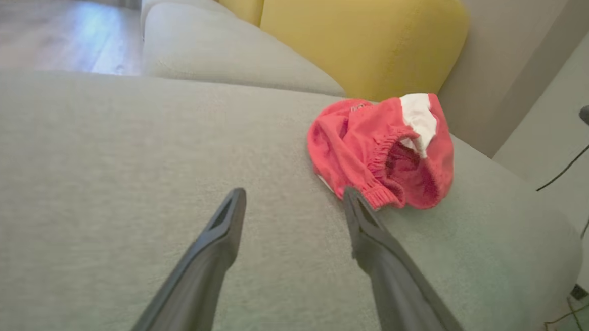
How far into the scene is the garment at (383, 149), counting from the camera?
Approximately 21.1 centimeters

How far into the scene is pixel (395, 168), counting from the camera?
Approximately 24.3 centimeters

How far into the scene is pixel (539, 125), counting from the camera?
Approximately 82.7 centimeters

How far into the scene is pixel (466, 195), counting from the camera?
Approximately 32.4 centimeters

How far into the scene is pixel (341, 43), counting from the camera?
Approximately 87.9 centimeters

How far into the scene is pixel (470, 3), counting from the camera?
Approximately 80.5 centimeters

